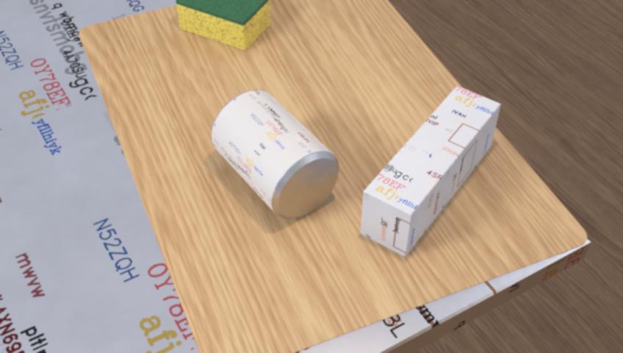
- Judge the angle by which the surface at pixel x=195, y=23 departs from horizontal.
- approximately 90°
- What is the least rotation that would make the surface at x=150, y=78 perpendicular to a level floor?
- approximately 90°
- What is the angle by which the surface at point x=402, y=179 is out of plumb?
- approximately 90°
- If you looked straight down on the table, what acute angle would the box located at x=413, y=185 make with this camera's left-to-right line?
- approximately 55°
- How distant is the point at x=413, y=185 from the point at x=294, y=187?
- approximately 10cm
